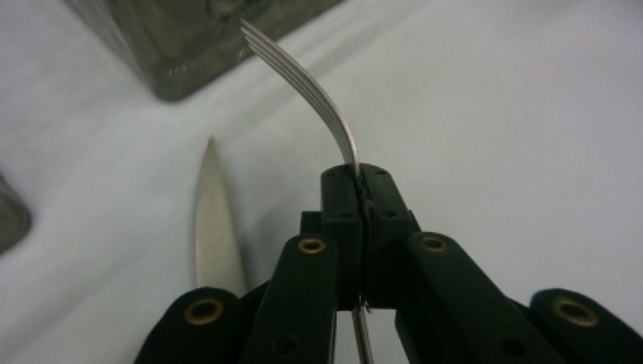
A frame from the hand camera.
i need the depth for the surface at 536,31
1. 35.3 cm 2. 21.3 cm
2
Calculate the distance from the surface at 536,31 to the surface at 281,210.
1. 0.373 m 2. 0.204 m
2
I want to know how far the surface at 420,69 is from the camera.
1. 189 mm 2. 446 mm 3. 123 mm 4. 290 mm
1
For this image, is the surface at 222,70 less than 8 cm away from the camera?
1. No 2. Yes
1
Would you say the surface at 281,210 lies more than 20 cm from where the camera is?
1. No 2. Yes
1
